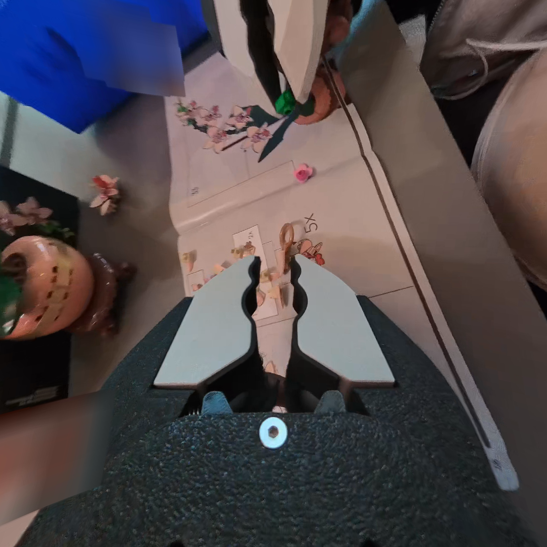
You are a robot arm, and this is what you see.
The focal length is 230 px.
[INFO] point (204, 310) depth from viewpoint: 8.8 centimetres
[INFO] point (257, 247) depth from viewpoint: 18.4 centimetres
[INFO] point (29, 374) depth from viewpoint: 20.9 centimetres
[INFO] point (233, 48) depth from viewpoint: 12.6 centimetres
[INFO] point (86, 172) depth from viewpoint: 29.9 centimetres
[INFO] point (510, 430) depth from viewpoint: 11.3 centimetres
